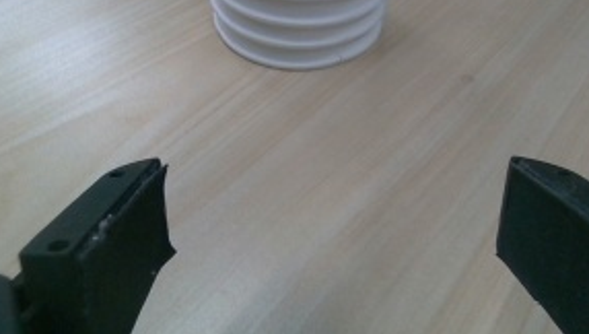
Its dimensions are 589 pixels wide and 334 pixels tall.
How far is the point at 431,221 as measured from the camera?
0.16m

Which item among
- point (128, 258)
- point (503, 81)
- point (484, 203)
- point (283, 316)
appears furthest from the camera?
point (503, 81)

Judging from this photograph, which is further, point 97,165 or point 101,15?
point 101,15

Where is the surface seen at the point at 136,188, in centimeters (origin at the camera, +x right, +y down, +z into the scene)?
(-3.0, 0.4, 8.4)

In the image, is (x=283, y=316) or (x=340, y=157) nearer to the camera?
(x=283, y=316)

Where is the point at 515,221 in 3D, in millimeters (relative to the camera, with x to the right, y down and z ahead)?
(44, 11, 90)

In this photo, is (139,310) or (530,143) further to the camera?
(530,143)

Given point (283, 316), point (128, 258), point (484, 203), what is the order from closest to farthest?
1. point (128, 258)
2. point (283, 316)
3. point (484, 203)

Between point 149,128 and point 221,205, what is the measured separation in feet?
0.16

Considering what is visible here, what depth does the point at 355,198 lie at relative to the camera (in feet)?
0.53

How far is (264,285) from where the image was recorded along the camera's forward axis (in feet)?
0.46

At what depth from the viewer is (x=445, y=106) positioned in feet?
0.64

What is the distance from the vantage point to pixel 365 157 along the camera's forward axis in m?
0.17

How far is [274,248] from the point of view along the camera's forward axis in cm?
14.9

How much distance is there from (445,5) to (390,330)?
187 millimetres

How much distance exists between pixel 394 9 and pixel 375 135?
9.6cm

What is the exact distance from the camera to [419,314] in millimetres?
137

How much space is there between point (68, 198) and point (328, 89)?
0.372ft

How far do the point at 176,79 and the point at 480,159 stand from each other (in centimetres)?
13.4

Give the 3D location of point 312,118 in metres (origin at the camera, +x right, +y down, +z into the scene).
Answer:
(0.007, -0.020, 0.187)

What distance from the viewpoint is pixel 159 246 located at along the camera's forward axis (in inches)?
3.65

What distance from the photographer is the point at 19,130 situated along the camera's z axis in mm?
175

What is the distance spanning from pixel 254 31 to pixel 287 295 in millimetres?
115
